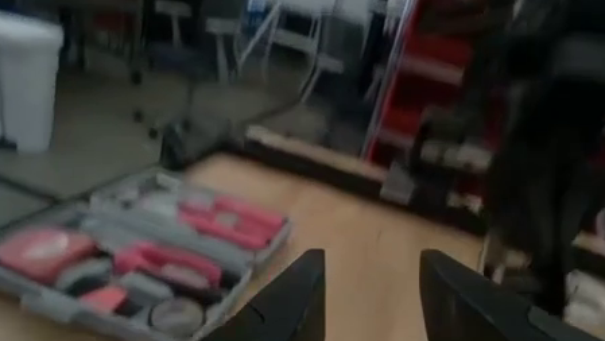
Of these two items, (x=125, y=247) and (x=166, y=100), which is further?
(x=166, y=100)

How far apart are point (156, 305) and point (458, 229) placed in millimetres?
494

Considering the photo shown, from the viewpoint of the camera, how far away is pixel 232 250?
446 mm

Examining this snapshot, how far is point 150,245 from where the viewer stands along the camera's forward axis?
1.378 ft

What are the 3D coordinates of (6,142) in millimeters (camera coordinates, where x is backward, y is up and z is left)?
(-2358, 142, 1520)

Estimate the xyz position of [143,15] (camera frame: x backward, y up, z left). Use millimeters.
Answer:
(-3521, 1191, 1218)

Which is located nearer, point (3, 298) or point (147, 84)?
point (3, 298)

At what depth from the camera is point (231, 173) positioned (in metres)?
0.690

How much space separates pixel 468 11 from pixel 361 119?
4.770 feet

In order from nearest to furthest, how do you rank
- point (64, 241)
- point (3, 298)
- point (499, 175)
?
point (499, 175), point (3, 298), point (64, 241)

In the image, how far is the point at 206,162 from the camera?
70.1 cm

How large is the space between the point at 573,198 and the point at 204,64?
9.578 ft

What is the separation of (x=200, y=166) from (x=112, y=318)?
1.245 feet

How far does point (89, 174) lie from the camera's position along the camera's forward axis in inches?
89.69

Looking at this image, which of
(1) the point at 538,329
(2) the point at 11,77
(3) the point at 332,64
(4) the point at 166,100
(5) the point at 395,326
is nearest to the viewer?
(1) the point at 538,329

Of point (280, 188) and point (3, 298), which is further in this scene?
point (280, 188)

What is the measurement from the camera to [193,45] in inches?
126.21

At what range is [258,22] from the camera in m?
4.813

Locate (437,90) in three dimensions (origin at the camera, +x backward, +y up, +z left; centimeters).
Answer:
(-199.1, 36.6, -62.3)

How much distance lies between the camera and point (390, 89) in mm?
2058

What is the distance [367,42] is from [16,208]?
2639 mm

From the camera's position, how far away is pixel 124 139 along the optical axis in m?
2.811

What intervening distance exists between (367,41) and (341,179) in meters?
3.003
